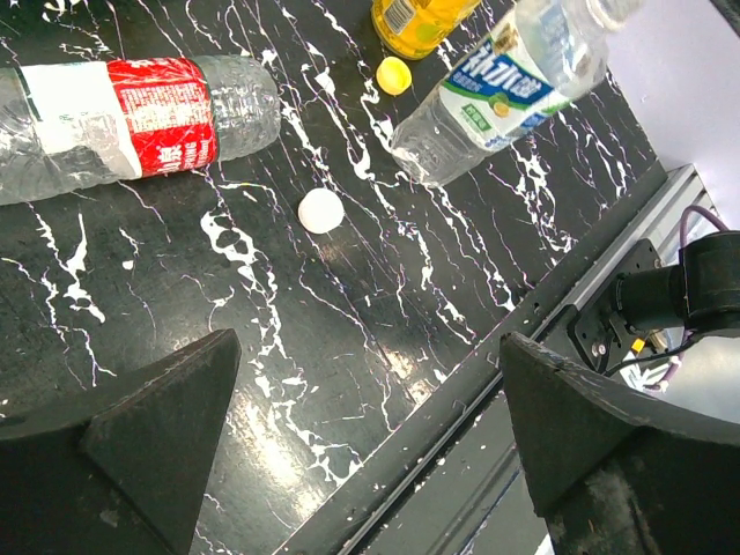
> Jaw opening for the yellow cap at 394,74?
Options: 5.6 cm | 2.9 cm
2.9 cm
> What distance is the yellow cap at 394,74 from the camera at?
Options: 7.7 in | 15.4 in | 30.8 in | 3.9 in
15.4 in
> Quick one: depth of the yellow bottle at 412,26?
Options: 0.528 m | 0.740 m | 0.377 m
0.377 m
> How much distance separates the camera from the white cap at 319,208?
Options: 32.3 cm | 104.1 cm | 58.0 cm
32.3 cm
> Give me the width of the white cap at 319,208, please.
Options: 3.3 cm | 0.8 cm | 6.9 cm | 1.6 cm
3.3 cm
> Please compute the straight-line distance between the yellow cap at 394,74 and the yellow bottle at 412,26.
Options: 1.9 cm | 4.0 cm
4.0 cm
